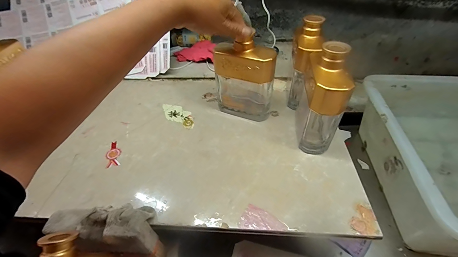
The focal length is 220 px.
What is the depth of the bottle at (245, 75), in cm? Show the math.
Opposite edges: (251, 38), (251, 120)
True size: about 15.9 cm
Size in pixels = 120 - 38 = 82 px
Depth = focal length * true size / size in pixels = 220 * 15.9 / 82 = 42.7 cm
